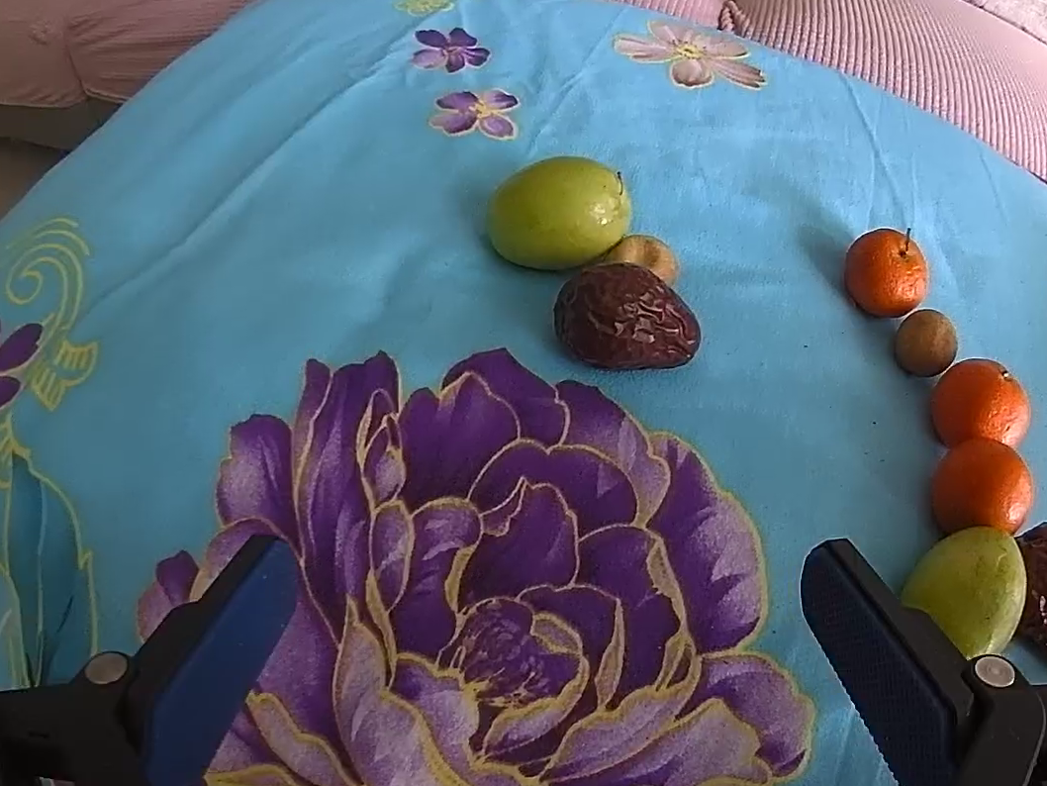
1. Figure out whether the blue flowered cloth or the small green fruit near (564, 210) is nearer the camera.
The blue flowered cloth is closer.
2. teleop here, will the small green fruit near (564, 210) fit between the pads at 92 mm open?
yes
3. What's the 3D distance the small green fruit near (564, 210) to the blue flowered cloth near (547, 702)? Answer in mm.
Estimated: 145 mm.
